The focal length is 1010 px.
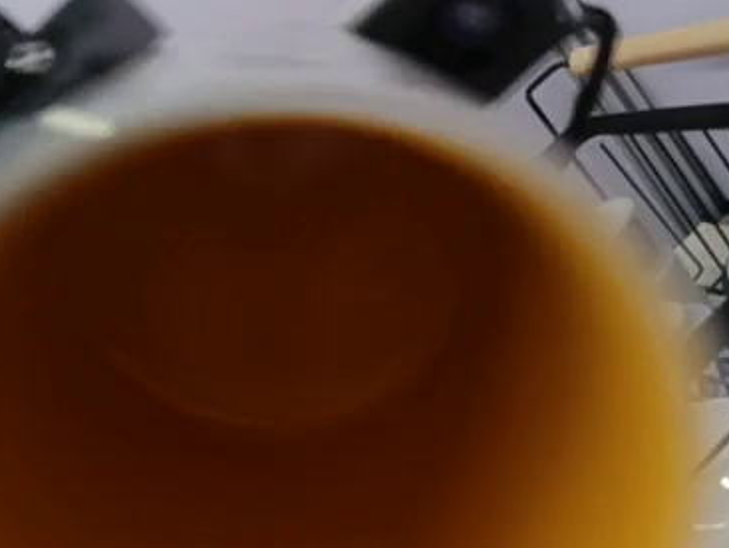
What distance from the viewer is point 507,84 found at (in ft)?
0.766

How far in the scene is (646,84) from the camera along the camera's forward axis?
0.775 m

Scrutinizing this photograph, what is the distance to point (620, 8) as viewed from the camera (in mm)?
713

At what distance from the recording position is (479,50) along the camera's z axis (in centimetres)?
23.0

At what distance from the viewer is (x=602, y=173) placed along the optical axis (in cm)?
80.7

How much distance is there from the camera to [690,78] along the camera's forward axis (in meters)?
0.712

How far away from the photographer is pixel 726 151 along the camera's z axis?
2.455 feet
